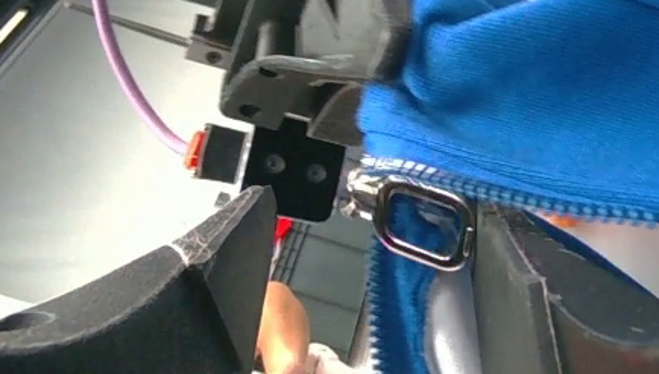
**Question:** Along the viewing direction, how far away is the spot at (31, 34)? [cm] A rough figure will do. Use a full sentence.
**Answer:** The distance between the lens and the spot at (31, 34) is 335 cm.

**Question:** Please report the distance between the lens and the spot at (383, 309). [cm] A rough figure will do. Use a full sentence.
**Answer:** The range from the camera to the spot at (383, 309) is 14 cm.

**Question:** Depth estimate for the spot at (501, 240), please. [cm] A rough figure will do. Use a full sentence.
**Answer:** Along the camera's viewing axis, the spot at (501, 240) is 10 cm out.

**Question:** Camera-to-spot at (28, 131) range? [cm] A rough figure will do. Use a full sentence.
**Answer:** The estimated depth of the spot at (28, 131) from the camera is 313 cm.

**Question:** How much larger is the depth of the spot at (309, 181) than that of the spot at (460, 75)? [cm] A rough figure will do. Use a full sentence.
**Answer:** The spot at (309, 181) sits deeper in the scene than the spot at (460, 75), by 16 cm.

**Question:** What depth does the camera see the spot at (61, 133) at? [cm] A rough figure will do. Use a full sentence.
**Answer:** The camera's distance to the spot at (61, 133) comes out to 313 cm.

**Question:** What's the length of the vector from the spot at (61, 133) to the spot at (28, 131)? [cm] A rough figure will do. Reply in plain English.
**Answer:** Straight-line distance, the spot at (61, 133) to the spot at (28, 131): 15 cm.

